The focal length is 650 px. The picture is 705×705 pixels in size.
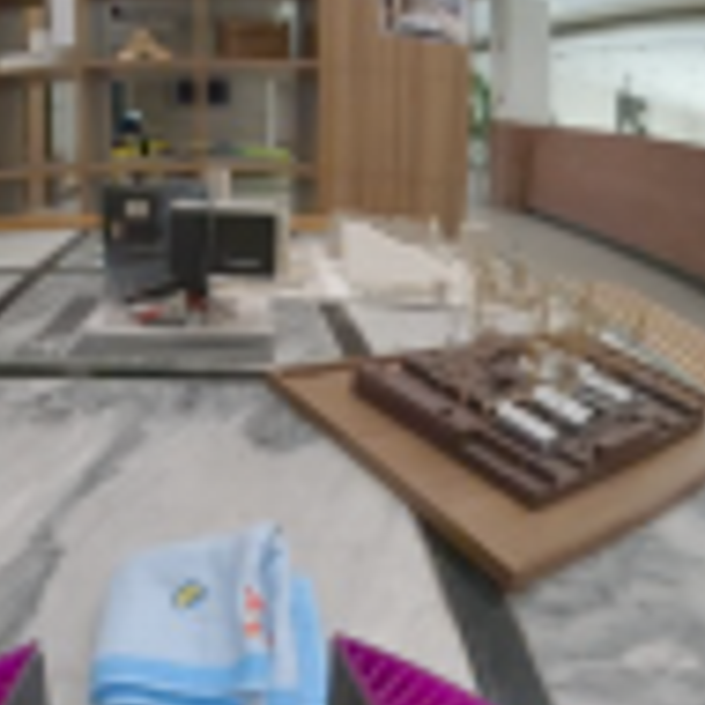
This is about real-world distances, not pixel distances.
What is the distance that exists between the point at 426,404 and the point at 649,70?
21.992 ft

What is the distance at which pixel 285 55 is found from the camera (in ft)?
10.326

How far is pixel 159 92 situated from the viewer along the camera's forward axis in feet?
18.996

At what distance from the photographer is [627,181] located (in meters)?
5.704

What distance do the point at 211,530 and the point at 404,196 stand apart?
2668 mm

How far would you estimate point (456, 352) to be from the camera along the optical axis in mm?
846

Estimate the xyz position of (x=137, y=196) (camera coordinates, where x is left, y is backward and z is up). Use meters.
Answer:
(0.338, -0.994, 0.259)

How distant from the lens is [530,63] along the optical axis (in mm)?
6760

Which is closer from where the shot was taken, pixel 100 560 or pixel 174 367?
pixel 100 560

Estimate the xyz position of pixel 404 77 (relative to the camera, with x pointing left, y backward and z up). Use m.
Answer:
(-0.303, -2.829, 1.258)

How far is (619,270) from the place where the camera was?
4.917 m

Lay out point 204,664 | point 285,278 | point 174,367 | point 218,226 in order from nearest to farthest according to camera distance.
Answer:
1. point 204,664
2. point 174,367
3. point 218,226
4. point 285,278

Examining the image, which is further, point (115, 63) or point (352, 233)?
point (115, 63)

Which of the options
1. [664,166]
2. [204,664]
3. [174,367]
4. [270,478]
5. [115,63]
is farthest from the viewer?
[664,166]

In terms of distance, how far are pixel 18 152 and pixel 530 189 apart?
5516mm

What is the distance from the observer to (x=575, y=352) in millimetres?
877

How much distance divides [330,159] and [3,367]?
7.611ft

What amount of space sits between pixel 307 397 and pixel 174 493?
217mm

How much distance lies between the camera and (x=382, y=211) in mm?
2988

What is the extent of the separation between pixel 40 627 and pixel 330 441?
0.366 m

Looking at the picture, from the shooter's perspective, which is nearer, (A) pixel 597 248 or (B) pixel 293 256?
(B) pixel 293 256

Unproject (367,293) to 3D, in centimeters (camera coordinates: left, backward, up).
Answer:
(-3.2, -126.0, 11.5)

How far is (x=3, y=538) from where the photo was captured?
1.446ft
